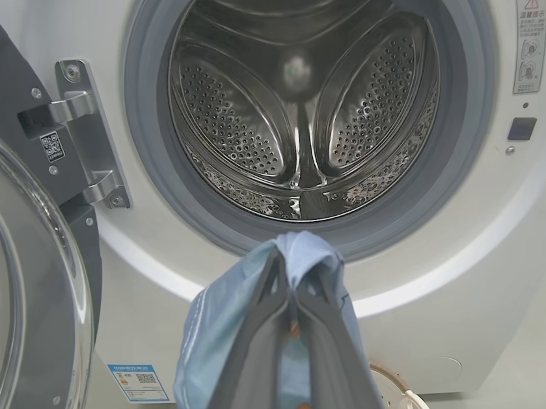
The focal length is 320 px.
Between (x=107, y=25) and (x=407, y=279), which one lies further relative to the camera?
(x=407, y=279)

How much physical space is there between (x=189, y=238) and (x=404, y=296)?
264 mm

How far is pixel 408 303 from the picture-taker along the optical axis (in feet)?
1.231

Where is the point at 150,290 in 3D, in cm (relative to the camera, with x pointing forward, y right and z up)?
(36.0, -13.8, -9.7)

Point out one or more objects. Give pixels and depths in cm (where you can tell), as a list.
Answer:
- clothes (224,331)
- blue sticker (138,381): 45.3 cm
- drum (299,97): 60.4 cm

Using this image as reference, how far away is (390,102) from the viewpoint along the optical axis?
0.615 metres

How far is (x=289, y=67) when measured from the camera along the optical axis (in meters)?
0.572

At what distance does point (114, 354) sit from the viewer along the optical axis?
41.9 centimetres

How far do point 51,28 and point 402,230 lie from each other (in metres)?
0.374

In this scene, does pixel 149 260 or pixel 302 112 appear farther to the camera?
pixel 302 112

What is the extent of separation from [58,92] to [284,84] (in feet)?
1.291

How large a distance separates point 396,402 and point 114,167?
42.9 cm

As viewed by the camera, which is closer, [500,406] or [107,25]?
[107,25]

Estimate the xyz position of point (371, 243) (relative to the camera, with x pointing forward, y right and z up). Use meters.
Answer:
(0.357, 0.112, -0.044)

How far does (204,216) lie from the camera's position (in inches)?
13.62

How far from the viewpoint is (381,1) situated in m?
0.523

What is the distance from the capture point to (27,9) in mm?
244

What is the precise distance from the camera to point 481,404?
1.753 ft
